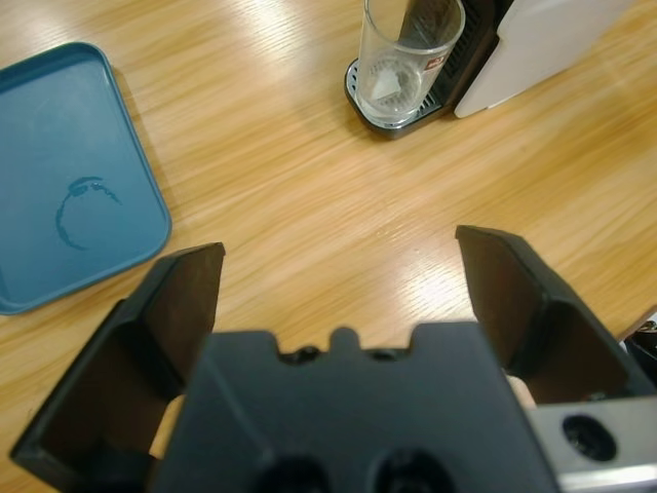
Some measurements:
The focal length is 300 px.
1. What's the distance from my viewpoint to the point at column 202, row 148?
Around 0.295 m
2. What's the distance from my viewpoint to the point at column 161, row 245?
Around 0.270 m
3. What's the distance from my viewpoint to the point at column 239, row 40?
Around 0.317 m
4. What's the distance from my viewpoint to the point at column 198, row 315?
Around 0.099 m
5. What's the distance from my viewpoint to the point at column 544, row 350?
Around 0.078 m
6. What's the distance from my viewpoint to the point at column 182, row 270?
Around 0.092 m
7. Measure the straight-line distance from the point at column 544, row 350 to the point at column 161, row 245.
Around 0.286 m
